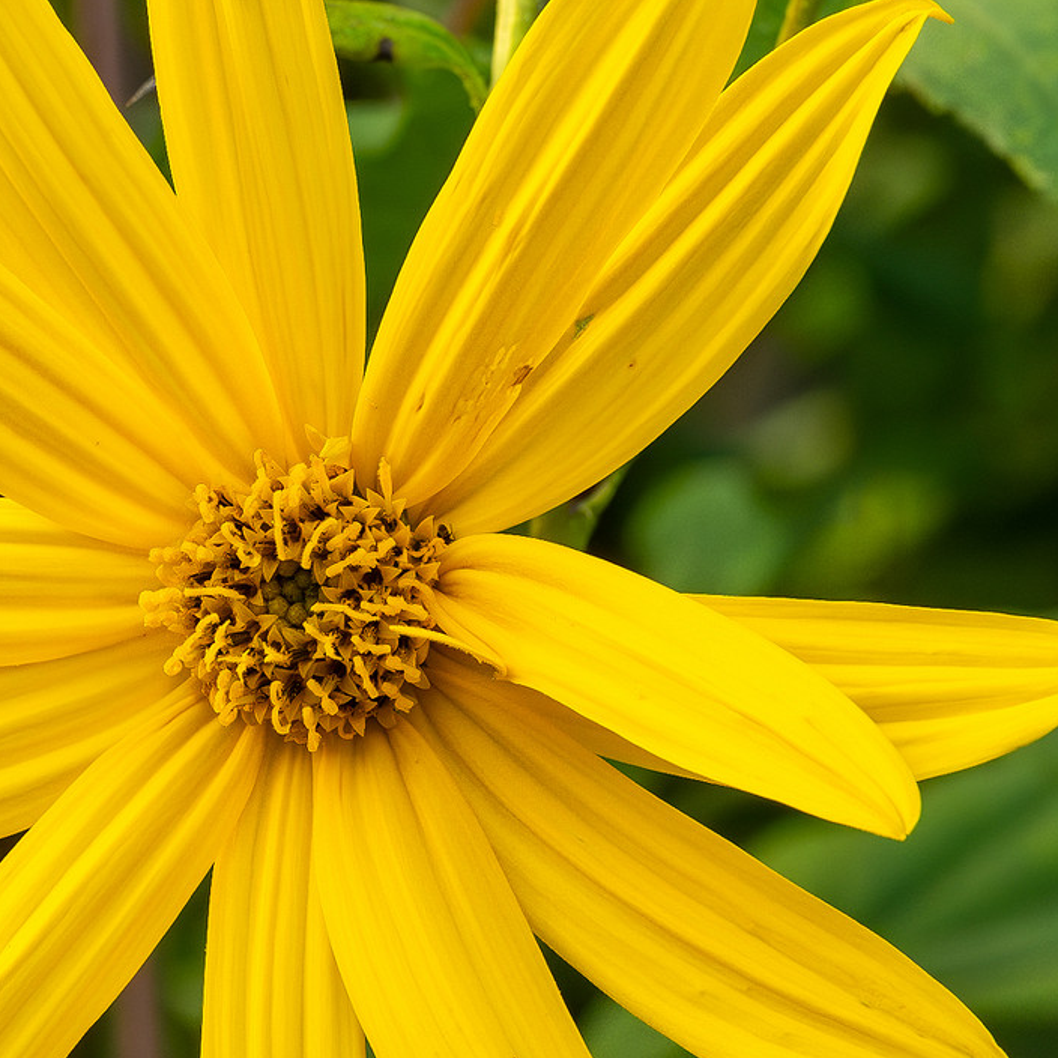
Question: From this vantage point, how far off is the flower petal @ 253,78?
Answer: That's 15.2 cm.

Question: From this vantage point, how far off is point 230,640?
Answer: That's 15.8 cm.

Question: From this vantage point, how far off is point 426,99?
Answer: That's 18.6 cm.

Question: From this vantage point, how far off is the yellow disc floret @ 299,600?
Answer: That's 16.0 cm.

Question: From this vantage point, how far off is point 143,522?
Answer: That's 15.8 cm.

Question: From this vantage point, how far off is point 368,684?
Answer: That's 15.5 cm.

